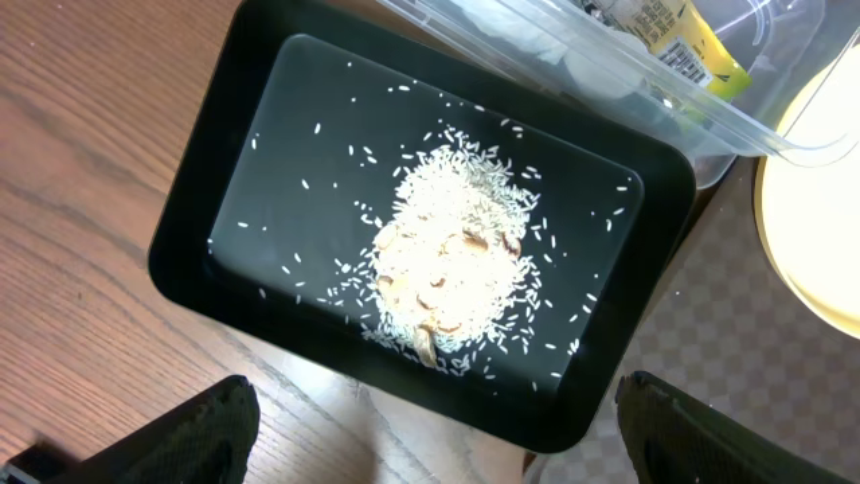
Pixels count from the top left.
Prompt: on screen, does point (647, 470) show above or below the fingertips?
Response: below

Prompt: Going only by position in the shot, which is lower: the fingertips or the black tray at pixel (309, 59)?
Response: the fingertips

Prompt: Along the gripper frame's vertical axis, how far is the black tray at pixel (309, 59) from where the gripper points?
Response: up: 5.5cm

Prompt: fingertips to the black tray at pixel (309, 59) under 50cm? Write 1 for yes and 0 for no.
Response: 1

